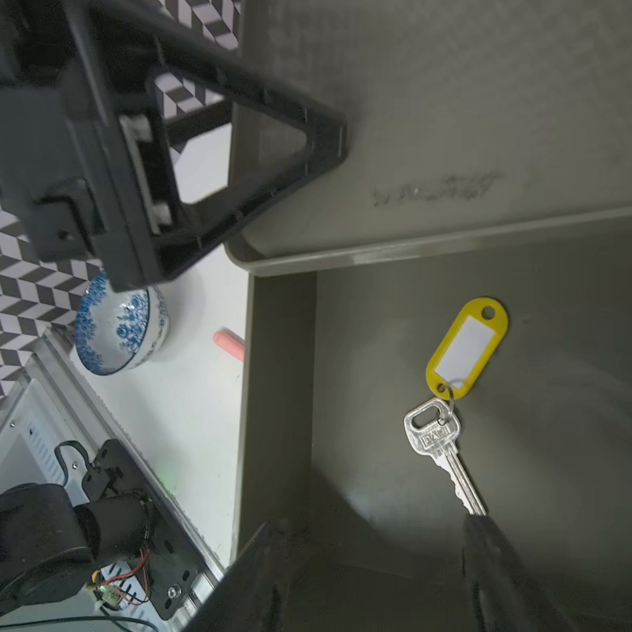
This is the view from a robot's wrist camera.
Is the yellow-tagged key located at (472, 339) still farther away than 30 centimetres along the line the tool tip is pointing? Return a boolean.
false
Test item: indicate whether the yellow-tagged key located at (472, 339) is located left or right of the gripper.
right
